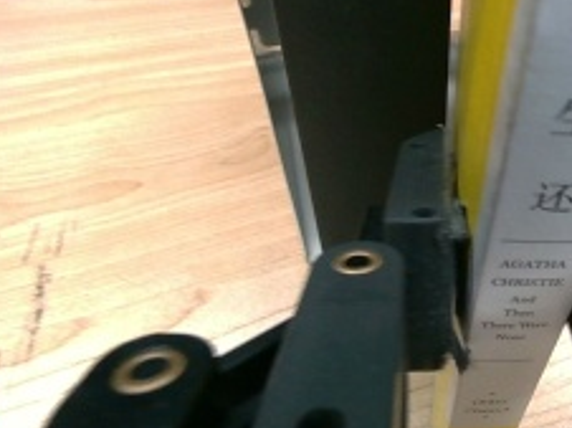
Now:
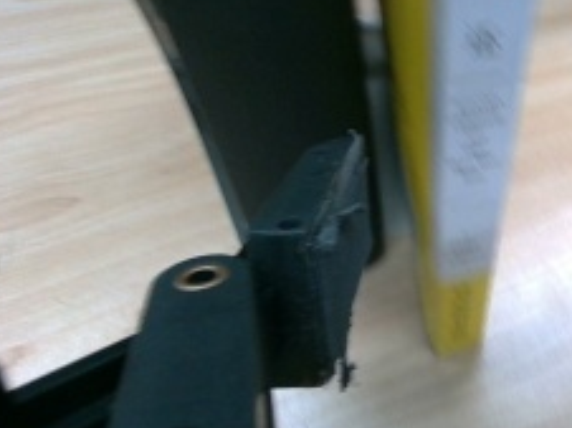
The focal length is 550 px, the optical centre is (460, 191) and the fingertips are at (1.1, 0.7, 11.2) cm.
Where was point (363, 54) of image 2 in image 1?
[448, 56]
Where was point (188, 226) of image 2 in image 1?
[246, 215]
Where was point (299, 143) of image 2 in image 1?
[385, 137]
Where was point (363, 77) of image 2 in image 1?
[446, 78]
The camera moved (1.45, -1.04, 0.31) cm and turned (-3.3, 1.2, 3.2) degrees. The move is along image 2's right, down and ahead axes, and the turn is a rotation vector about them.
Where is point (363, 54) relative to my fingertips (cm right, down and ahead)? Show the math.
Match in image 1: (448, 56)
Lens distortion: small
Without the rotation = (448, 56) rotated by (3.3, -1.2, -3.2) degrees = (428, 23)
Shift in x = 428 - 363 = 65 px
Pixels from centre = 428 - 460 = -32 px
Depth = (focal length * move right - pixels from centre * move ahead) / shift = (550 * 1.45 - (-32) * 0.31) / 65 = (797.5 - (-9.92)) / 65 = 807.42 / 65 = 12.4 cm
Right of the camera = (x - centre x) * depth / focal length = (363 - 460) * 12.4 / 550 = -2.2 cm
Down from the camera = (y - centre y) * depth / focal length = (54 - 191) * 12.4 / 550 = -3.1 cm
Offset = (right, down, depth) - fingertips = (-2.2, -3.1, 12.4) - (1.1, 0.7, 11.2) = (-3.3, -3.8, 1.2) cm
Between the fingers? no
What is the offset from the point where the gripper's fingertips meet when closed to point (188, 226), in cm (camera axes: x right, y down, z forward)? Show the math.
Match in image 1: (246, 215)
Lens distortion: small
Without the rotation = (246, 215) rotated by (3.3, -1.2, -3.2) degrees = (234, 196)
Shift in x = 234 - 188 = 46 px
Pixels from centre = 234 - 460 = -226 px
Depth = (focal length * move right - pixels from centre * move ahead) / shift = (550 * 1.45 - (-226) * 0.31) / 46 = (797.5 - (-70.06)) / 46 = 867.56 / 46 = 18.9 cm
Right of the camera = (x - centre x) * depth / focal length = (188 - 460) * 18.9 / 550 = -9.3 cm
Down from the camera = (y - centre y) * depth / focal length = (226 - 191) * 18.9 / 550 = 1.2 cm
Offset = (right, down, depth) - fingertips = (-9.3, 1.2, 18.9) - (1.1, 0.7, 11.2) = (-10.4, 0.5, 7.7) cm
Between the fingers? no
